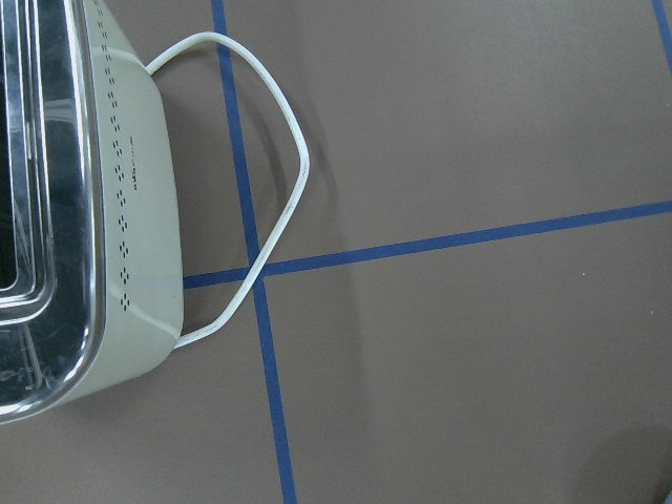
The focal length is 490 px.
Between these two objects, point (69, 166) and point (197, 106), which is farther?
point (197, 106)

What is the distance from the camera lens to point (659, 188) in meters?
0.428

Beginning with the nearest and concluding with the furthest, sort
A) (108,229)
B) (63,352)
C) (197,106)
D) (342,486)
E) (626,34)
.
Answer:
(63,352)
(108,229)
(342,486)
(197,106)
(626,34)

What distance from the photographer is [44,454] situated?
367 millimetres

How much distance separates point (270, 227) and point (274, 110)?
10.0cm

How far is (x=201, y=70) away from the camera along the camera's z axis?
1.349 feet

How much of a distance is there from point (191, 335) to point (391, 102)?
0.834ft

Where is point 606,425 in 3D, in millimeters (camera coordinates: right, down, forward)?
(223, 141, 400)

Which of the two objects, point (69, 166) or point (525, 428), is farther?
point (525, 428)

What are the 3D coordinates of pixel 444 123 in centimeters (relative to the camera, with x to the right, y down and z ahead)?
(9.4, -11.3, 42.1)

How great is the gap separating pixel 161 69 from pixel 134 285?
0.761ft

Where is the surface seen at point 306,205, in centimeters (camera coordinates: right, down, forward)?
(-2.5, -4.1, 40.4)

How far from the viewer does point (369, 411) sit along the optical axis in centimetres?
38.8

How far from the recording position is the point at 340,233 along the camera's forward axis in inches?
15.90

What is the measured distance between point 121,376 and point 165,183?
138 millimetres

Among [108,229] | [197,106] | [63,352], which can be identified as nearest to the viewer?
[63,352]

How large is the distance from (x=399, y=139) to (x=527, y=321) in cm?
18.8

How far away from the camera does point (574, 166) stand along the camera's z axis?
0.425 meters

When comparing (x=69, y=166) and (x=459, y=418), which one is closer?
(x=69, y=166)

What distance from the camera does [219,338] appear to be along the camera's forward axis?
0.386 m

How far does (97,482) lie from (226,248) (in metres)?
0.201

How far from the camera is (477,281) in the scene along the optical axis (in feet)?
1.335

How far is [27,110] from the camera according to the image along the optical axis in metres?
0.219
